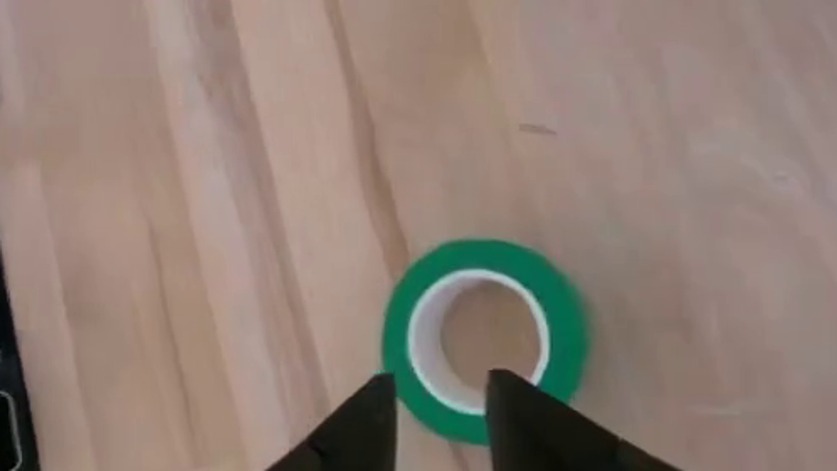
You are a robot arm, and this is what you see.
Measured along the approach axis, the fingertips are short of the green tape roll by 6.3 cm.
In the wrist view, the vertical jog that puts the tool tip in line with the green tape roll is 0.8 cm up.
The side-to-side move that centers the gripper on the green tape roll is 1.3 cm right.
